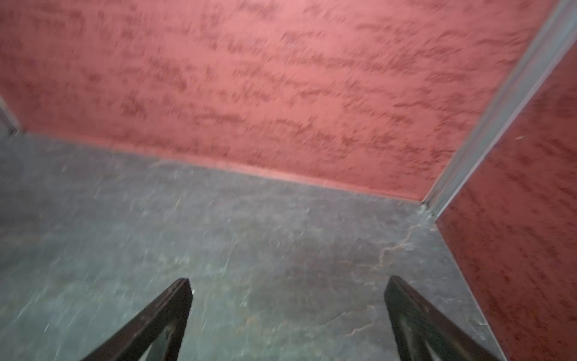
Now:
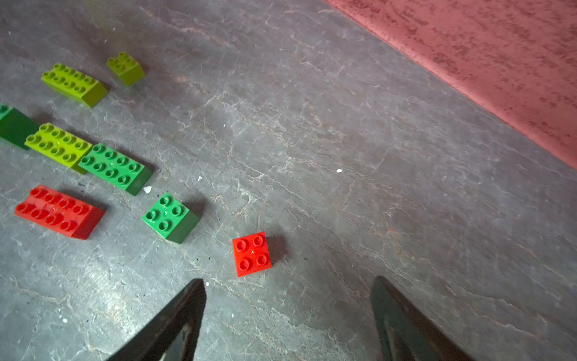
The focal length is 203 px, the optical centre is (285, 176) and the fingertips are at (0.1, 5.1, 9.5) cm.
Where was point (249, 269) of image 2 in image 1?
out of view
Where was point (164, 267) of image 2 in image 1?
out of view
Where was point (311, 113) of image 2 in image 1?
[155, 256]
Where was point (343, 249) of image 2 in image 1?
out of view
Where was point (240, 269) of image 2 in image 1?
out of view
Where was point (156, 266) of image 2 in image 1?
out of view
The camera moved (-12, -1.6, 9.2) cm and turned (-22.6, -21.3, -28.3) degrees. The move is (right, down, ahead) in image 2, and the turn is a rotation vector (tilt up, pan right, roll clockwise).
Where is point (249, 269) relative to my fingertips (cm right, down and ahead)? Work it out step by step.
In image 1: out of view, so can't triangulate
Estimated depth ≈ 18.5 cm
Right of the camera ≈ -3.3 cm
Down from the camera ≈ 8.0 cm
From the fingertips = (right, down, depth) - fingertips = (-3.3, 8.0, 18.5) - (0.1, 5.1, 9.5) = (-3.4, 2.9, 9.0) cm
If I closed now, would that point be between the fingertips? no
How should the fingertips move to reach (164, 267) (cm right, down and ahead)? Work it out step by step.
In image 1: out of view, so can't triangulate
Estimated depth ≈ 21.2 cm
Right of the camera ≈ -12.7 cm
Down from the camera ≈ 8.9 cm
From the fingertips = (right, down, depth) - fingertips = (-12.7, 8.9, 21.2) - (0.1, 5.1, 9.5) = (-12.8, 3.8, 11.7) cm
If I closed now, would that point be between the fingertips? no
